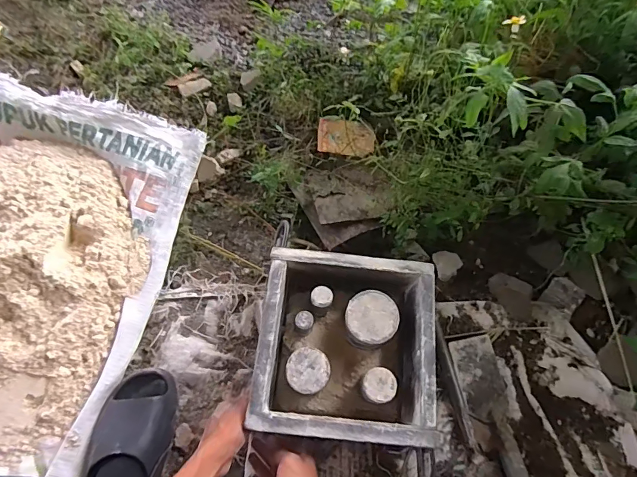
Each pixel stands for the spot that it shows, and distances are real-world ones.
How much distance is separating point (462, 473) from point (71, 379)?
60.4 centimetres

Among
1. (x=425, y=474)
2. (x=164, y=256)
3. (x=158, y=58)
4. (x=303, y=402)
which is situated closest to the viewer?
(x=425, y=474)

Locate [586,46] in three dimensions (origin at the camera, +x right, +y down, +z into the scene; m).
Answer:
(0.448, -0.321, 0.646)

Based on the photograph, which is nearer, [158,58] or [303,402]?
[303,402]

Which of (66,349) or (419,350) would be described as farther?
(66,349)

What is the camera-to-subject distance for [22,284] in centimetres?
65.0

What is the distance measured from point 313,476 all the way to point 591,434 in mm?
445

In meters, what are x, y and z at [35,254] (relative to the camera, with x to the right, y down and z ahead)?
(-0.454, 0.025, 0.651)

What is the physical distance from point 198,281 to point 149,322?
0.100 meters

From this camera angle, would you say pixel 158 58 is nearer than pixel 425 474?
No

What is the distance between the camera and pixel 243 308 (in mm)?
683

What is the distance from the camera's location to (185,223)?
0.753m

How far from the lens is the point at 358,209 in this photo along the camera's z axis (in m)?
0.725

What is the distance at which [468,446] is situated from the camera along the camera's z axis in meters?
0.602

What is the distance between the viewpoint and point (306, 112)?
0.802m

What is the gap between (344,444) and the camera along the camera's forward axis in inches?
24.38

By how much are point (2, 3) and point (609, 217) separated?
1348 mm

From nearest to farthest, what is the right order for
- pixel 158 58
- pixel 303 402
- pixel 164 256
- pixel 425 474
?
pixel 425 474
pixel 303 402
pixel 164 256
pixel 158 58

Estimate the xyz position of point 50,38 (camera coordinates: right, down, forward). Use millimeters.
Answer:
(-629, -471, 939)

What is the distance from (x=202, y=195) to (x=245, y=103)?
0.228 metres

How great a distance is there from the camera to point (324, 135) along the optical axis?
769 mm

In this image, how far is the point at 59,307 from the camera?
0.646 m

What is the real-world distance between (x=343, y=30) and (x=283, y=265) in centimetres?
63.8
